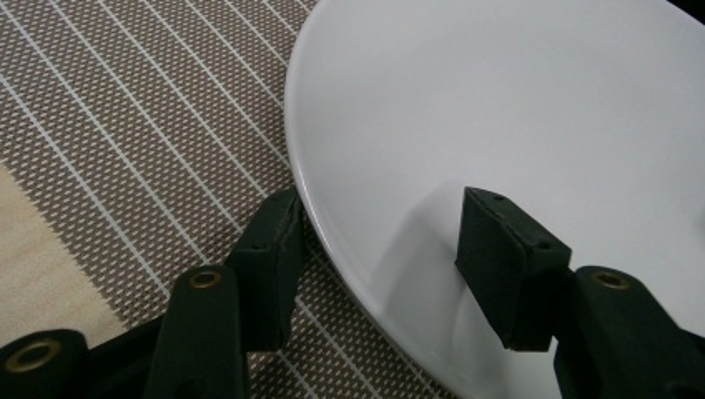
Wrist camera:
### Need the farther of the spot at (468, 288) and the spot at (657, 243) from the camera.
the spot at (657, 243)

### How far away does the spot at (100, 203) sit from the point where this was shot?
around 0.103 m

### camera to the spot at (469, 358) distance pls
around 0.088 m

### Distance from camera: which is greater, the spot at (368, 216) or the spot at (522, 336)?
the spot at (368, 216)

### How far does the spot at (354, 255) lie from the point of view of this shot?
around 0.093 m

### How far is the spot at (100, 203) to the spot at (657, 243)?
around 0.188 m

